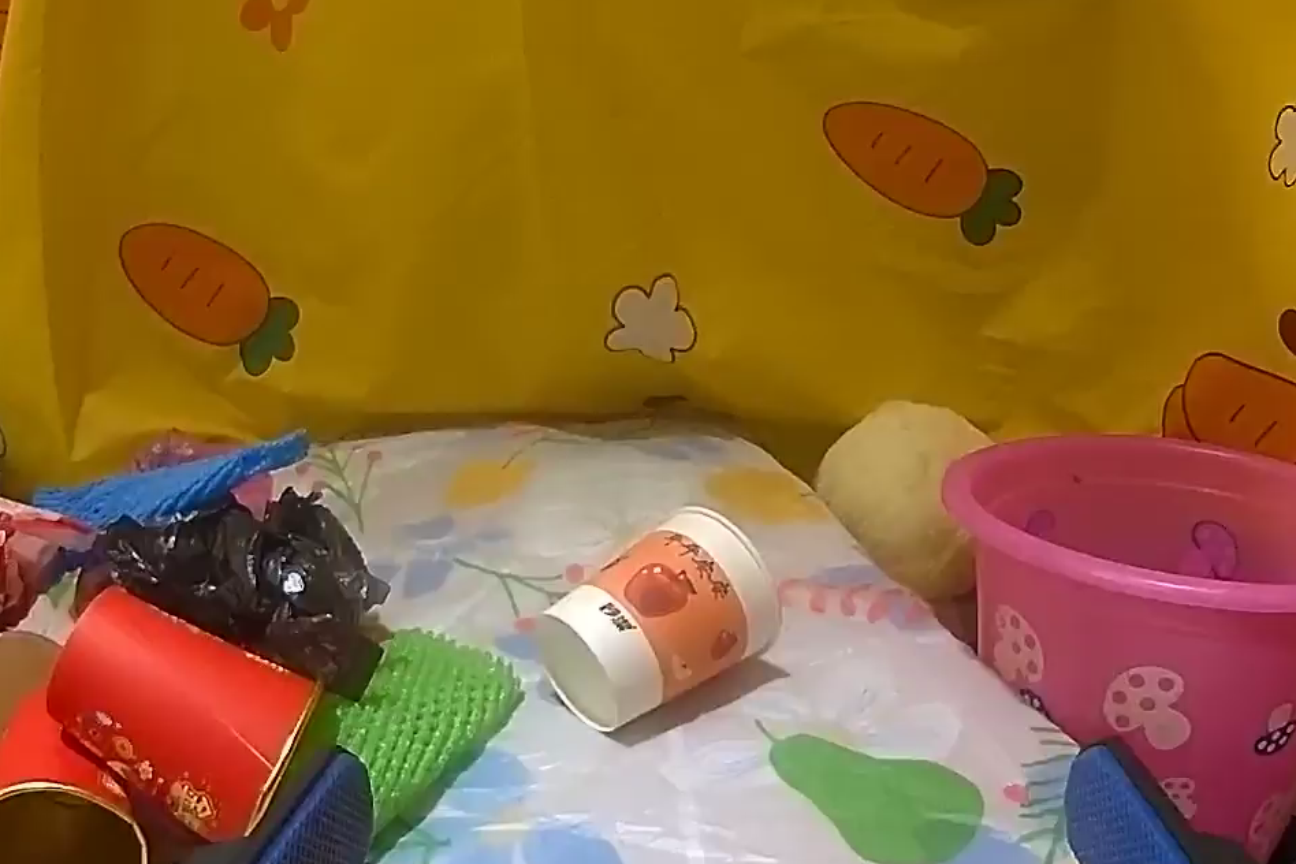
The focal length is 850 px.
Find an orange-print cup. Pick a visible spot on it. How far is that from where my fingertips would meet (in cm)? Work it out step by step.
Where the fingertips would meet: at (719, 756), depth ≈ 12.9 cm
Orange-print cup: at (685, 606), depth ≈ 32.0 cm
Ahead = object depth − fingertip depth = 32.0 − 12.9 = 19.1 cm
Right of the fingertips ≈ -1.1 cm
Down from the fingertips ≈ -0.5 cm
Distance = √(ahead² + right² + down²) = √(19.1² + (-1.1)² + (-0.5)²) = 19.1 cm
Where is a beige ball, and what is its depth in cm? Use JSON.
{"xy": [882, 470], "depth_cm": 55.1}
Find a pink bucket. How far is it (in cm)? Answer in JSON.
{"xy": [1185, 599], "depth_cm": 25.3}
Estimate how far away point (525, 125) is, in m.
0.465
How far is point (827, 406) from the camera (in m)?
0.640
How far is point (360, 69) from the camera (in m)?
0.460
